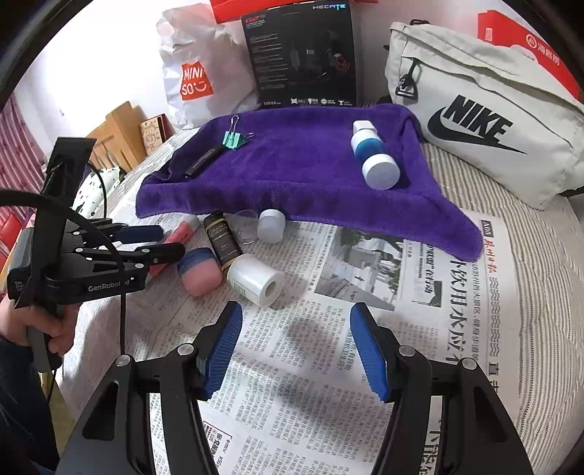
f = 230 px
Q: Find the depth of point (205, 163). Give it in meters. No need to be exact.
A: Looks like 0.29 meters.
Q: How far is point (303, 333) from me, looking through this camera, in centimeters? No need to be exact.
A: Roughly 14 centimeters.
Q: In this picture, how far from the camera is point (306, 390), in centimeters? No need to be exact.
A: Around 12 centimeters.
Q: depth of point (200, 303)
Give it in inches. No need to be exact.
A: Point (200, 303) sits about 7 inches away.
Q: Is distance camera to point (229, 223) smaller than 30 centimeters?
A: yes
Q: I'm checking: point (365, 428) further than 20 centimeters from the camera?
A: no
